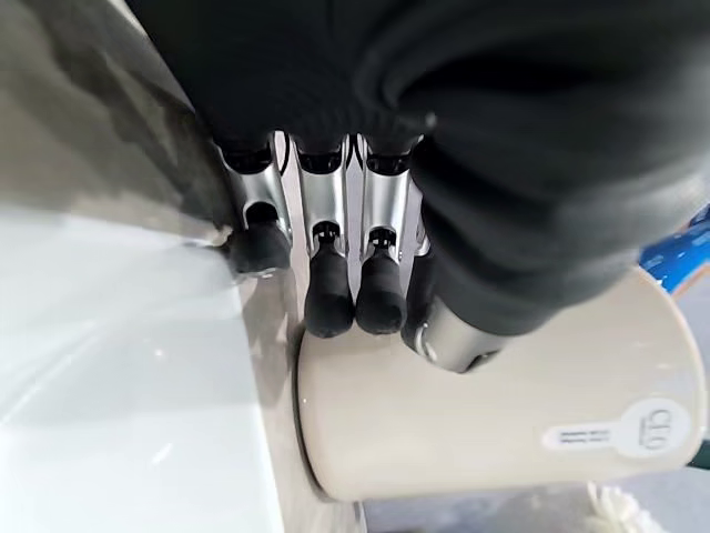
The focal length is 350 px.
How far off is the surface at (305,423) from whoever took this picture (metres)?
0.159 metres.
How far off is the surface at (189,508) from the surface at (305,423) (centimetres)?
6.3 centimetres.
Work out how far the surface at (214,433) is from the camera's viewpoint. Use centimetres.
11.3 centimetres.
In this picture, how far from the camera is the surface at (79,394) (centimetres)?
7.3 centimetres.
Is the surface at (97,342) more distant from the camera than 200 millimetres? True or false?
False.
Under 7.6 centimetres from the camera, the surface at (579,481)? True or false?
False.
